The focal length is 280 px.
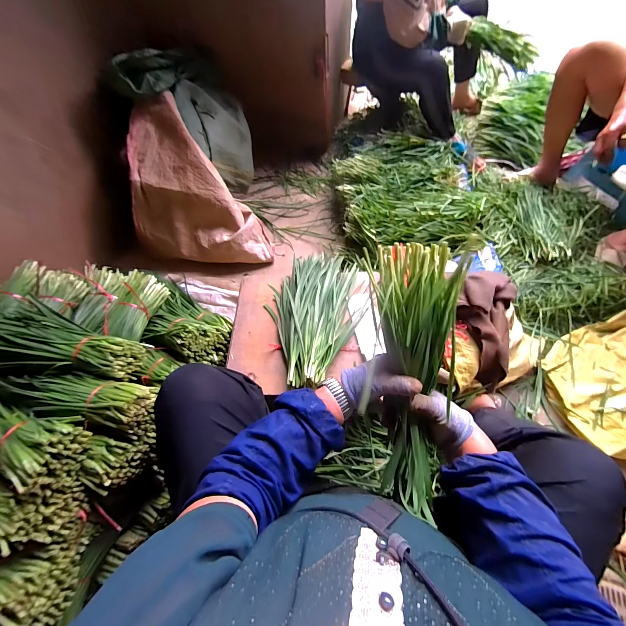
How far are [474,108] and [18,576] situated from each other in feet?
7.761

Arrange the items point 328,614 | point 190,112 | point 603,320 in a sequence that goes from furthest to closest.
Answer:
point 190,112 → point 603,320 → point 328,614

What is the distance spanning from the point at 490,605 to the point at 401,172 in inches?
50.73

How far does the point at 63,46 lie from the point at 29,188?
480mm

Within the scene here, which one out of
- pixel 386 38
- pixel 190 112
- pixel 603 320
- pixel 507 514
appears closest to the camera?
pixel 507 514

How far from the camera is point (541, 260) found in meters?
1.040

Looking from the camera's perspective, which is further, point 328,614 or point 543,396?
point 543,396

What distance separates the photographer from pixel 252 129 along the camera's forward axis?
1411mm

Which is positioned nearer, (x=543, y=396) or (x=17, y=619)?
(x=17, y=619)

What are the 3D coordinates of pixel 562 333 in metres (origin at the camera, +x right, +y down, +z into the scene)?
(0.843, 0.068, 0.951)

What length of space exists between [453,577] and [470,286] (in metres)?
0.580

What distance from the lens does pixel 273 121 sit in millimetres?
1404

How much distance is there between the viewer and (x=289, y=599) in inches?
7.94

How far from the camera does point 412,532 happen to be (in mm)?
322

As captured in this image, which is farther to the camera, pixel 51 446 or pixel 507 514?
pixel 51 446

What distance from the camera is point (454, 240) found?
3.660 feet

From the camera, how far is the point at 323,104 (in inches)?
52.61

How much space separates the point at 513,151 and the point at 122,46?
1732mm

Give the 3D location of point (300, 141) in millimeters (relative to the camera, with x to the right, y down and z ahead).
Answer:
(-65, -893, 1468)

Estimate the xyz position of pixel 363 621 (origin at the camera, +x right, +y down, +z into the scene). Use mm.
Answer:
(37, 227, 207)

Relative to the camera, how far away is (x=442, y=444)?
0.429m

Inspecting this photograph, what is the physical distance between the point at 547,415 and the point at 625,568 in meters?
0.362

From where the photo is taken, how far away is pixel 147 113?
40.36 inches
